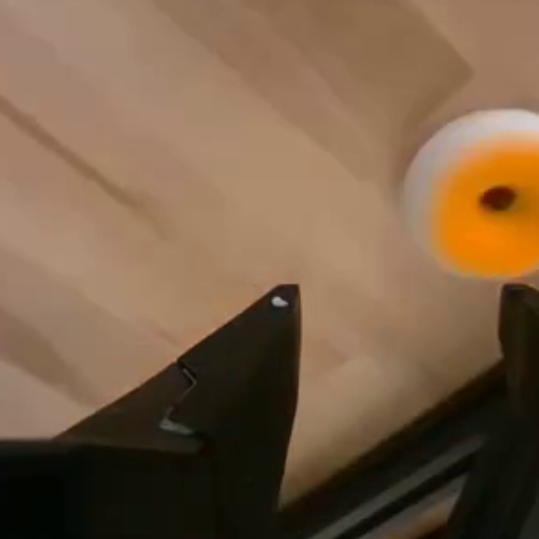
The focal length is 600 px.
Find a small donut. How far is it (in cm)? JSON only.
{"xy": [499, 175], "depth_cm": 15.2}
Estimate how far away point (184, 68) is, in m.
0.144
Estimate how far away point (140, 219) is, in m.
0.166
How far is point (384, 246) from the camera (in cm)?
17.0
